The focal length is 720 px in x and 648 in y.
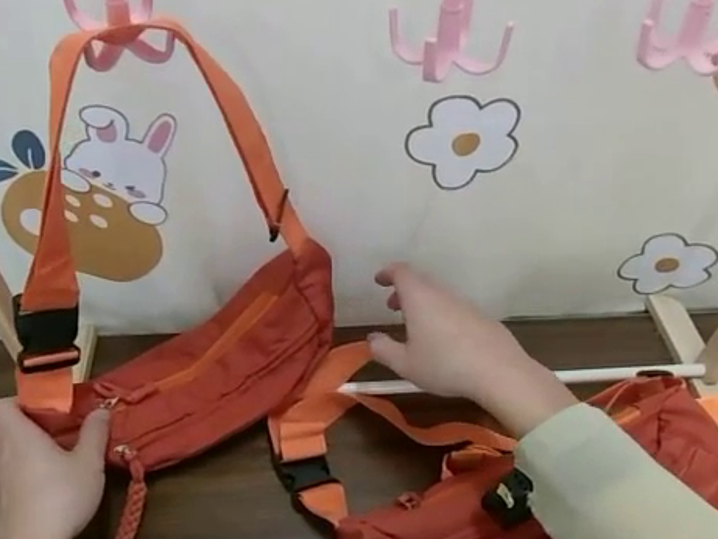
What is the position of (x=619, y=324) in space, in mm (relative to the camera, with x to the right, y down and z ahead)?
(273, 66, 766)

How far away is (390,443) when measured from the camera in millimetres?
612

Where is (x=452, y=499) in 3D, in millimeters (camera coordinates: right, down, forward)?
(71, 194, 534)

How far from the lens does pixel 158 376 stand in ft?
2.000

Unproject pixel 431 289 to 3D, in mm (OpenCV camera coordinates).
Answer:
(53, 17, 531)

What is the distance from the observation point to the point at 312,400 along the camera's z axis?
2.017 ft

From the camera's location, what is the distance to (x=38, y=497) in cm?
45.1

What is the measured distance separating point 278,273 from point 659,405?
0.322 meters

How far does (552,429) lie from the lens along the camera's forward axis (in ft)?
1.431

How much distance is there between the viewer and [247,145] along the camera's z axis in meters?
0.480

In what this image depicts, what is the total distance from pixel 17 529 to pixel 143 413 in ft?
0.524

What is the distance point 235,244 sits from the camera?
2.065 feet

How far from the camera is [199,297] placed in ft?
2.296

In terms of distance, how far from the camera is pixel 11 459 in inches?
18.66
